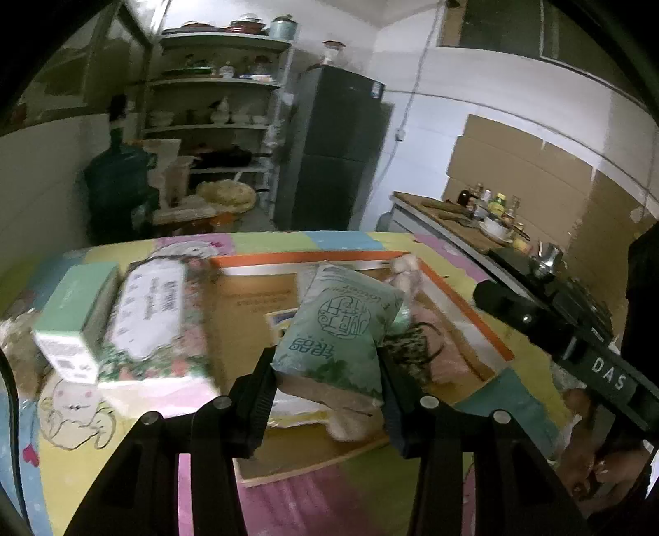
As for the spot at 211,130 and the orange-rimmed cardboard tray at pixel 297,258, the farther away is the spot at 211,130.
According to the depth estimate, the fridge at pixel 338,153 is 5.8 feet from the camera.
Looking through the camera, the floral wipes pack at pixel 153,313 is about 0.5 feet away.
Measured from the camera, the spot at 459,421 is 0.2 feet away.
